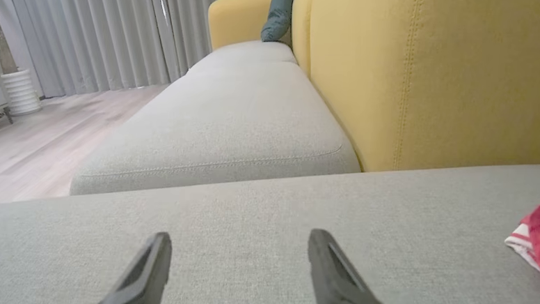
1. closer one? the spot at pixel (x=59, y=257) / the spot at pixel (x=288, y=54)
The spot at pixel (x=59, y=257).
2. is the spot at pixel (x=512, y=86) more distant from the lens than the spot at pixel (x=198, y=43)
No.
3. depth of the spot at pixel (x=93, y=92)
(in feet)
12.4 ft.
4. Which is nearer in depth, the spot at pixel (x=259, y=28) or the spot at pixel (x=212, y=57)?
The spot at pixel (x=212, y=57).
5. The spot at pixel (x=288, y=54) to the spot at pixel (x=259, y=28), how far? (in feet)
3.0 ft.
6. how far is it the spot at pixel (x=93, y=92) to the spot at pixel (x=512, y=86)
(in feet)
13.3 ft.
